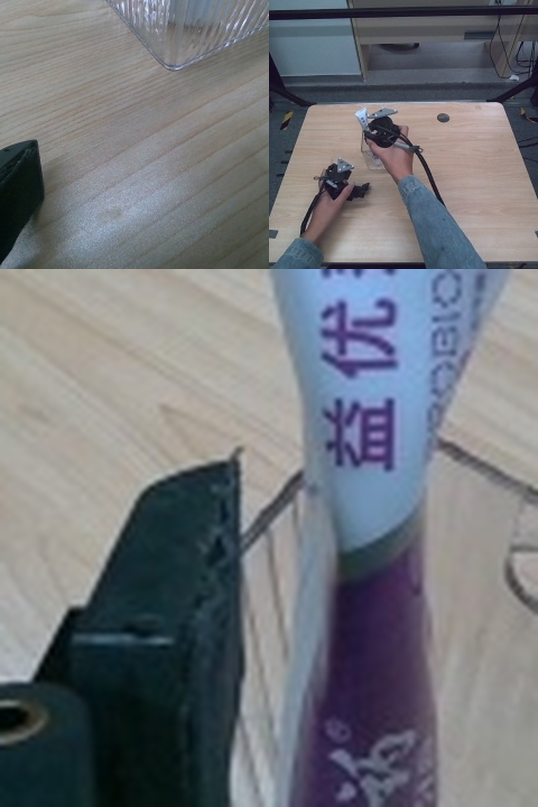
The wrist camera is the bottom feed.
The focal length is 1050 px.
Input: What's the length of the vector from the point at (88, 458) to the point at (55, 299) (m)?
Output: 0.071 meters.
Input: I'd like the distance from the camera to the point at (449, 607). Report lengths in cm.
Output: 16.6 centimeters.
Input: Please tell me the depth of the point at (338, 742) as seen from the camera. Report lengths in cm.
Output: 11.3 centimeters.
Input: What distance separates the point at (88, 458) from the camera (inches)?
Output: 11.8 inches.
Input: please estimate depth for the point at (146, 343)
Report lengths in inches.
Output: 12.9 inches.
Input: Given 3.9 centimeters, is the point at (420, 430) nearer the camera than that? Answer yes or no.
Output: No.
